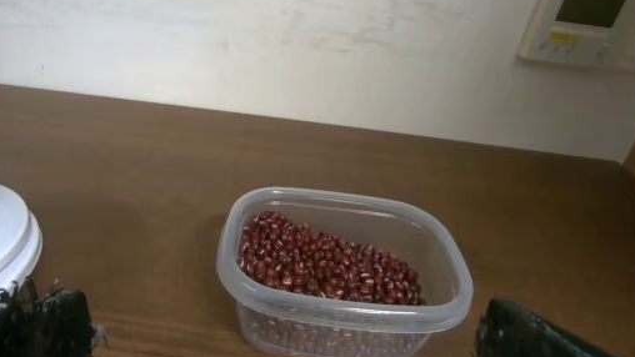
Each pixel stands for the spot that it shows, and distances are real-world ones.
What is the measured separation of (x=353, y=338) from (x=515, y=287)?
0.652 feet

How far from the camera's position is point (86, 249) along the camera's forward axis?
1.059 feet

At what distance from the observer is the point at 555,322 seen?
1.144 ft

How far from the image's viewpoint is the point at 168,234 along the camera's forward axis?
0.356 m

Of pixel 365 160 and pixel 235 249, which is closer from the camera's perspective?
pixel 235 249

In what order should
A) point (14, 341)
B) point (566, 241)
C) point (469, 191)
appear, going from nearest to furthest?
1. point (14, 341)
2. point (566, 241)
3. point (469, 191)

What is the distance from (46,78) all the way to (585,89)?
0.804m

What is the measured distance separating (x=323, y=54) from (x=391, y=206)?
0.331 meters

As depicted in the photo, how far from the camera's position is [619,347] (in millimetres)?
336

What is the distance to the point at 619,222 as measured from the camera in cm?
50.6

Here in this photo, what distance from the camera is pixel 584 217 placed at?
50.5 cm

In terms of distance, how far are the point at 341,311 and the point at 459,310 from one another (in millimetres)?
69

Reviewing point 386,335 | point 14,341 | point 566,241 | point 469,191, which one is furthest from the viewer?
point 469,191

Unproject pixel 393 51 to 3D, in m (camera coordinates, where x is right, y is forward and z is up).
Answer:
(0.106, 0.580, 0.181)

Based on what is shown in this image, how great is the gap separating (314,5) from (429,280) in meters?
0.404

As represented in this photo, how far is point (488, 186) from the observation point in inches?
20.96

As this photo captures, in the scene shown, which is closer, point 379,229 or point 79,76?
point 379,229

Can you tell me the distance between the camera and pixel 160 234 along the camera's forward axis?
354mm

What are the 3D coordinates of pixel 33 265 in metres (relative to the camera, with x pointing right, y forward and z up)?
(-0.208, 0.283, -0.064)

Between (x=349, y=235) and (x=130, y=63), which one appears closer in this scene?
(x=349, y=235)

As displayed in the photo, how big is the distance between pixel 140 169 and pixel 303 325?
29.0 cm

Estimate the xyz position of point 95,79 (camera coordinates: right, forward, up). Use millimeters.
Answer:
(-336, 585, 150)

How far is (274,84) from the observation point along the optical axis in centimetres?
60.1
